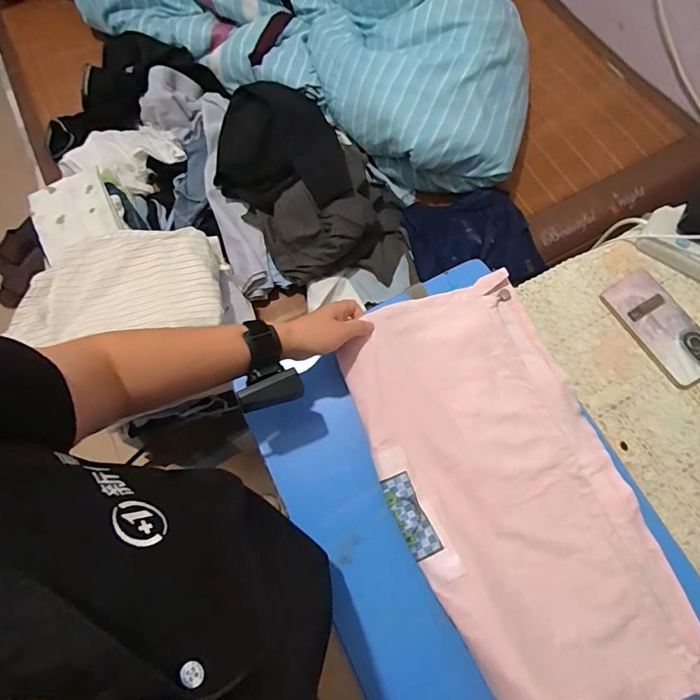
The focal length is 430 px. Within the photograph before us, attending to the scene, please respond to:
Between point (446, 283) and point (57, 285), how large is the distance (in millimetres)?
597

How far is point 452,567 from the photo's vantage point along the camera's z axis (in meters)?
0.470

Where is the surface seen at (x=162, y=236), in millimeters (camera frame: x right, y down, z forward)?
(-307, -187, 705)

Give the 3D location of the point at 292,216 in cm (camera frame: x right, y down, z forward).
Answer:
(-12.6, -29.1, 93.9)

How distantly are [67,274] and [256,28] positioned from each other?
2.707 feet

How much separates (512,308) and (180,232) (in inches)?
21.11

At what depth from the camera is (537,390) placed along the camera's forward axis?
1.832 feet

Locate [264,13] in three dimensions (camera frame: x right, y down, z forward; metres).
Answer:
(-0.222, -0.872, 1.114)

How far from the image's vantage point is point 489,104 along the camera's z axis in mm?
925

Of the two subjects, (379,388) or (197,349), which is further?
(379,388)

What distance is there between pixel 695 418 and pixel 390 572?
1.487 ft

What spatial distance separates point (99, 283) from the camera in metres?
0.670

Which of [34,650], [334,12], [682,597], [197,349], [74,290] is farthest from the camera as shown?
[334,12]

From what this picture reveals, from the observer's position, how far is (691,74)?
3.548ft

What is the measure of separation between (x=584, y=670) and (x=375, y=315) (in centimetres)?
44.4

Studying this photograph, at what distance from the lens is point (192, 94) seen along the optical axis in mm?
1099

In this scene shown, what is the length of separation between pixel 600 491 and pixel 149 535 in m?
0.521

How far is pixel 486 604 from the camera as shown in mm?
452

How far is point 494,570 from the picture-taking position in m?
0.476

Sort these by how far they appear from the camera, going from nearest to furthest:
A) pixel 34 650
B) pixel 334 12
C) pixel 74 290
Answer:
pixel 34 650, pixel 74 290, pixel 334 12

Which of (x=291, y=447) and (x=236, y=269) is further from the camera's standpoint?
(x=236, y=269)

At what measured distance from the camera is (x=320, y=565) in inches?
17.10

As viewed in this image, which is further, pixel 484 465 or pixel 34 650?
pixel 484 465
